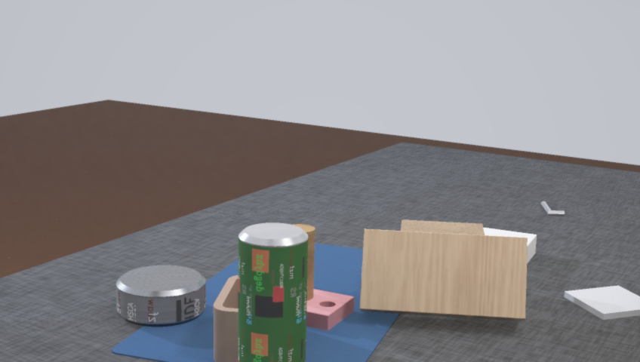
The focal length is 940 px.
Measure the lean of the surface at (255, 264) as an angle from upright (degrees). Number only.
0
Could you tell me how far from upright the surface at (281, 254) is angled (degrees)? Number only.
0
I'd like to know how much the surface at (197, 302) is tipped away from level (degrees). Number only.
90
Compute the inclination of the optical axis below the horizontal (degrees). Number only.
13
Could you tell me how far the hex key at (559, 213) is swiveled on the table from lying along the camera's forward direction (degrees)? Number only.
3
